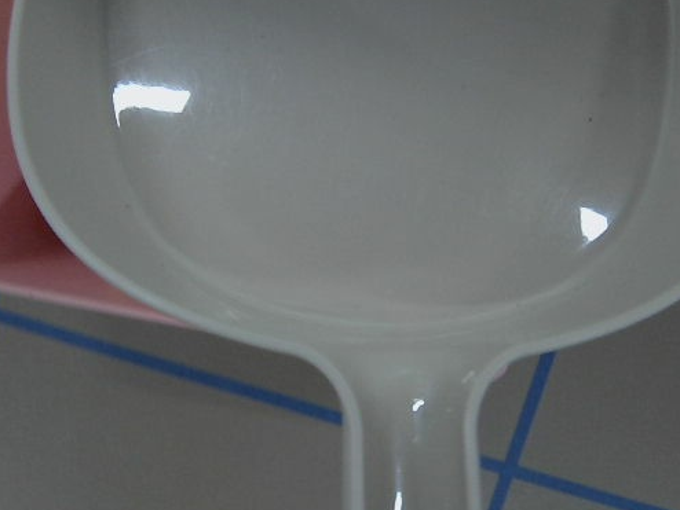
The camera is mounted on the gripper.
[request] Tell me the distance from the viewpoint to the surface at (245,353). Report lengths in meters.
[reply] Relative to the camera, the surface at (245,353) sits at a depth of 0.469 m.
[request] Tell which is farther away: the surface at (347,195) or the surface at (388,441).
[reply] Given the surface at (347,195) and the surface at (388,441), the farther one from the lens is the surface at (347,195).
[request] Less than 0.11 m from the camera: is that where the surface at (220,72) is? Yes or no?
[reply] no
[request] Quick one: depth of the surface at (18,270)? Report lengths in meters.
[reply] The distance from the camera to the surface at (18,270) is 0.383 m.
[request] How far away from the viewer does the surface at (574,397) sit? Report lengths in meters.
[reply] From the lens, the surface at (574,397) is about 0.461 m away.
